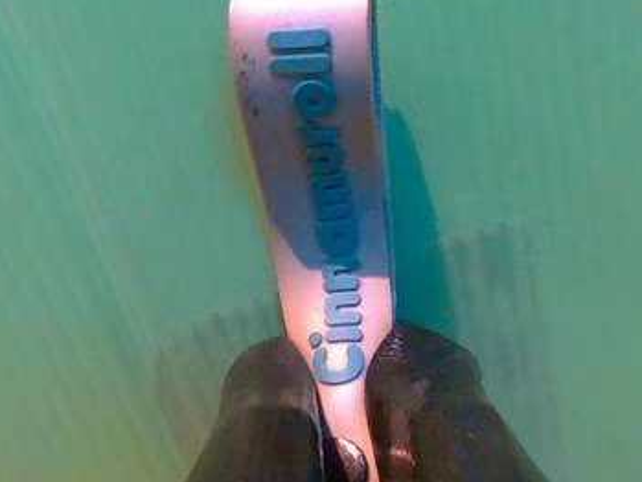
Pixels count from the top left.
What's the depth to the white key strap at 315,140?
~0.084 m.
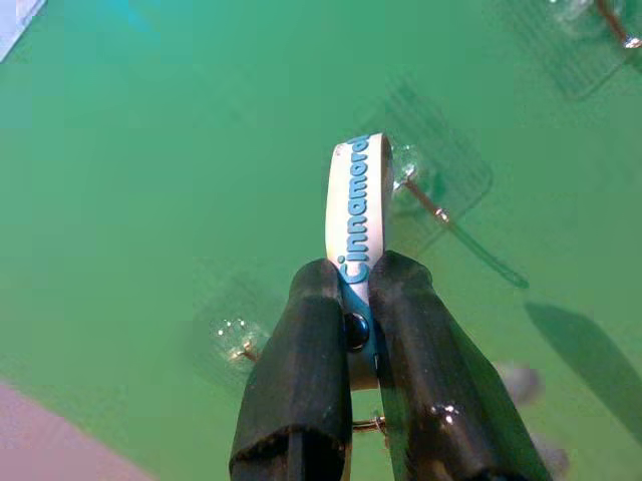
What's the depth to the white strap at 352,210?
~0.099 m.
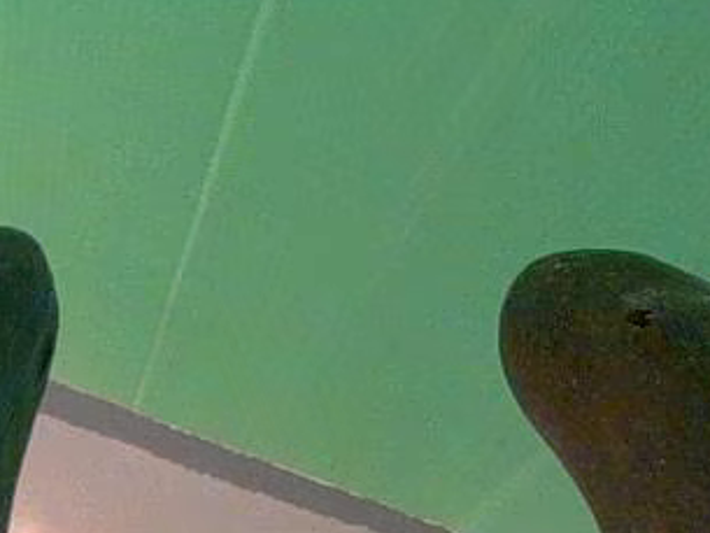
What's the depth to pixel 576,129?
~0.175 m.
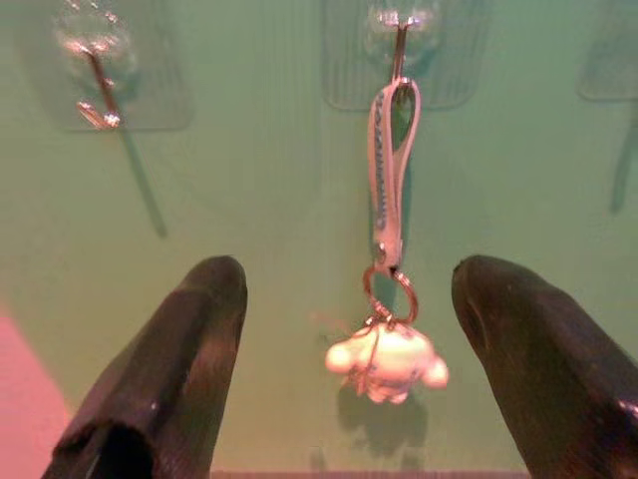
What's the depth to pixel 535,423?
~0.070 m.
